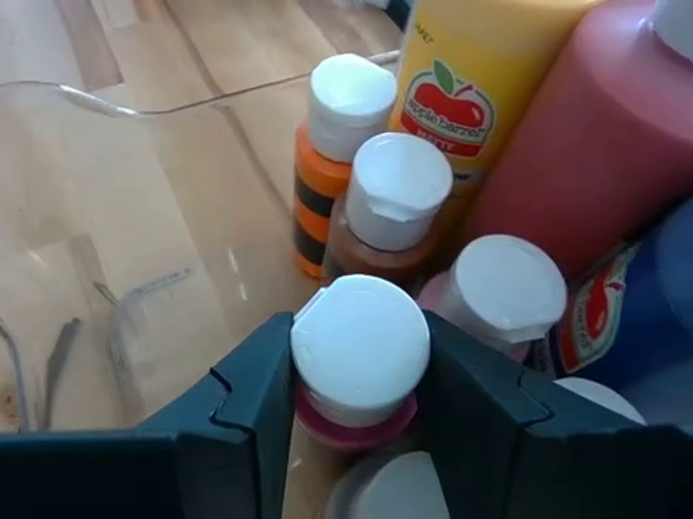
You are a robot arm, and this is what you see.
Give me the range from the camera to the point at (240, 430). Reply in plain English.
Relative to the camera, the point at (240, 430) sits at a depth of 57 millimetres.
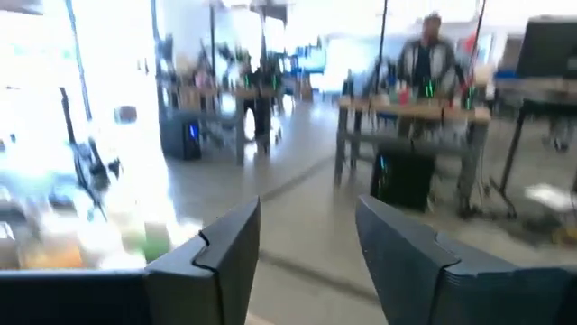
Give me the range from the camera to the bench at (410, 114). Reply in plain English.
Relative to the camera, the bench at (410, 114) sits at a depth of 2471 millimetres.
